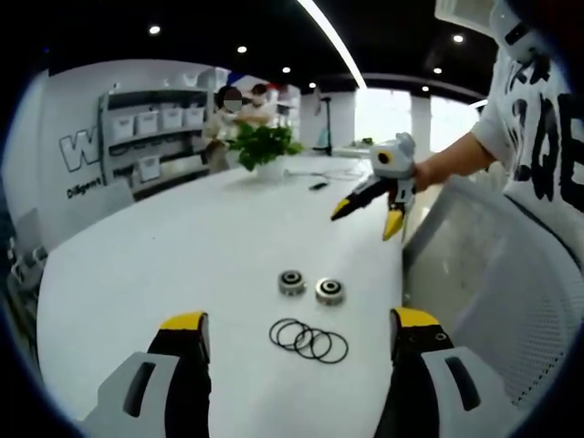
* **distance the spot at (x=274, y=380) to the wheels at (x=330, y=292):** 13.9 cm
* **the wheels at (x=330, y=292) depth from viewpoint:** 25.0 cm
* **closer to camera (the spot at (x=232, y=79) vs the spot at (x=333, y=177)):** the spot at (x=333, y=177)
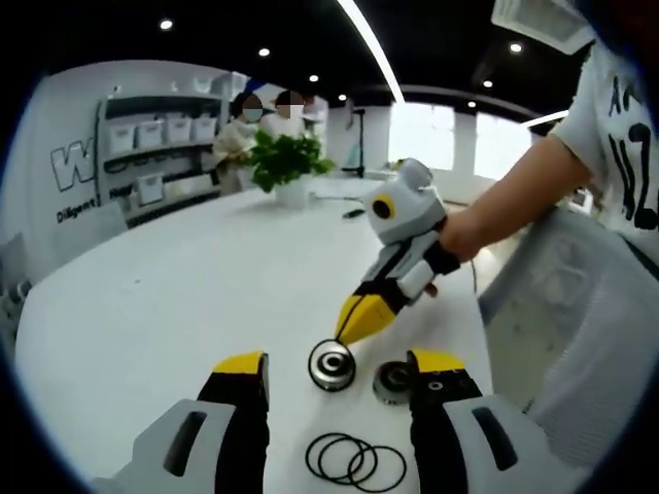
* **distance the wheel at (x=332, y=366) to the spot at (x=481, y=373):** 16.2 cm
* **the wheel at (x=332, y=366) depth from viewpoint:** 17.9 cm
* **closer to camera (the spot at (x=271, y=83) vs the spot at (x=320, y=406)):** the spot at (x=320, y=406)
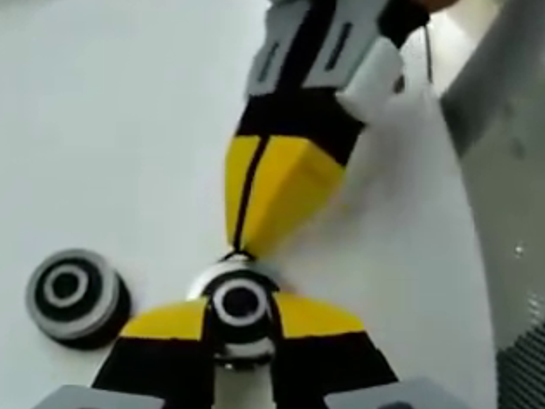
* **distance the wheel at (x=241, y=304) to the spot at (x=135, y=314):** 4.7 cm
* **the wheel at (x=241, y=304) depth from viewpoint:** 13.6 cm
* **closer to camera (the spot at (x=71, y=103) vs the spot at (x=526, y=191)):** the spot at (x=71, y=103)
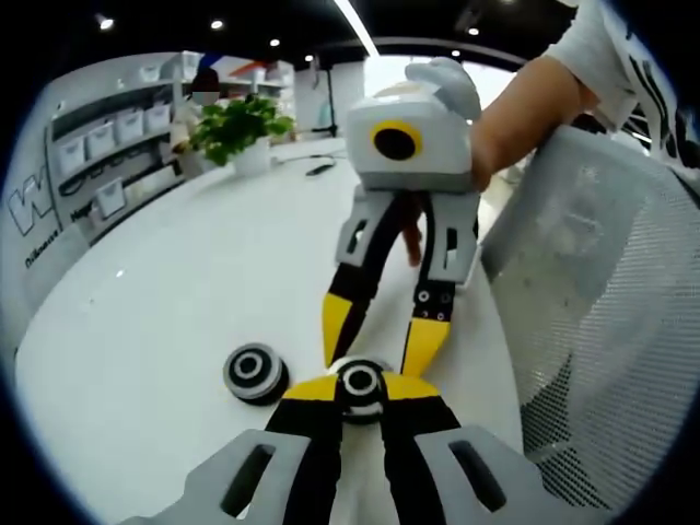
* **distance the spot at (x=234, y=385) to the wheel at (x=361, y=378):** 8.0 cm
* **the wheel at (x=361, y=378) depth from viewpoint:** 12.3 cm
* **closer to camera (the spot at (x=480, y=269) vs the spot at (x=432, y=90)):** the spot at (x=432, y=90)
